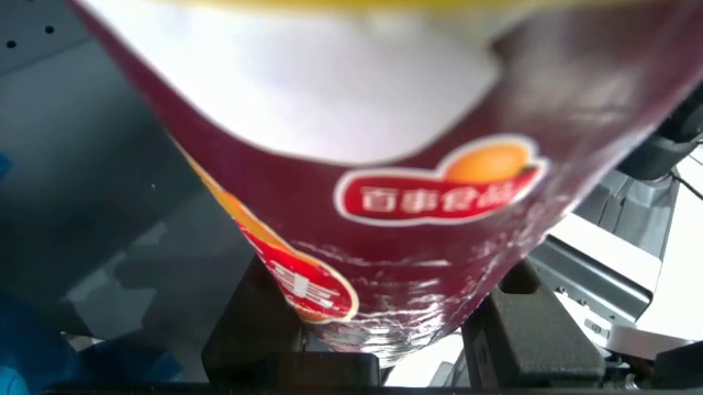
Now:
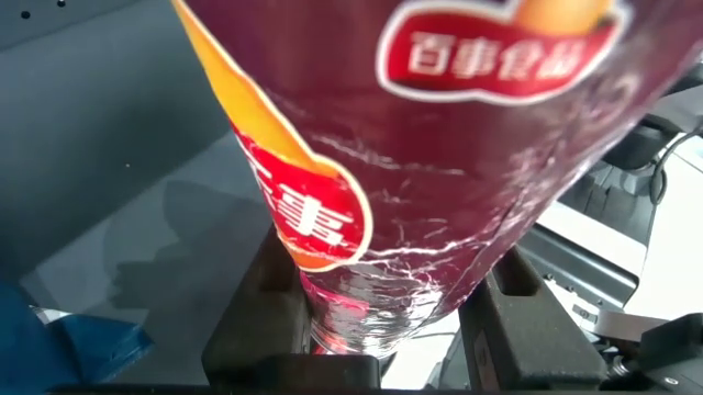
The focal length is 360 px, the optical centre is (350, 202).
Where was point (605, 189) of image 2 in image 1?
[620, 200]
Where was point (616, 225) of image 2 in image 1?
[631, 238]
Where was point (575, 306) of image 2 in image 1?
[586, 320]
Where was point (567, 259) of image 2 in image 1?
[580, 272]
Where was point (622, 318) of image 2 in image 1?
[634, 334]
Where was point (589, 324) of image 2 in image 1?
[601, 338]
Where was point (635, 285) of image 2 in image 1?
[648, 301]
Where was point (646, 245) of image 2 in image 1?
[661, 259]
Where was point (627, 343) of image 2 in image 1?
[640, 361]
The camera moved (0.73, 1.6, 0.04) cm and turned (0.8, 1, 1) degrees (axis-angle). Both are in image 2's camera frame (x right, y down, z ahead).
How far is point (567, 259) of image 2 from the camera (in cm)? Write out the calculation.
In image 1: (580, 272)
Lens distortion: small
Without the rotation = (580, 272) rotated by (-0.8, -1, -1) degrees = (573, 272)
Parallax in y = 272 − 259 = 13 px
Pixels from centre = 272 − 202 = 70 px
Depth = (focal length × move down − pixels from centre × move ahead) ÷ parallax = (360 × 1.6 − 70 × 0.04) ÷ 13 = (576 − 2.8) ÷ 13 = 573.2 ÷ 13 = 44.1 cm
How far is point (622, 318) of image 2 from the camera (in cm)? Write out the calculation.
In image 1: (634, 334)
Lens distortion: small
Without the rotation = (634, 334) rotated by (-0.8, -1, -1) degrees = (628, 333)
Parallax in y = 333 − 318 = 15 px
Pixels from centre = 333 − 202 = 131 px
Depth = (focal length × move down − pixels from centre × move ahead) ÷ parallax = (360 × 1.6 − 131 × 0.04) ÷ 15 = (576 − 5.24) ÷ 15 = 570.76 ÷ 15 = 38.1 cm
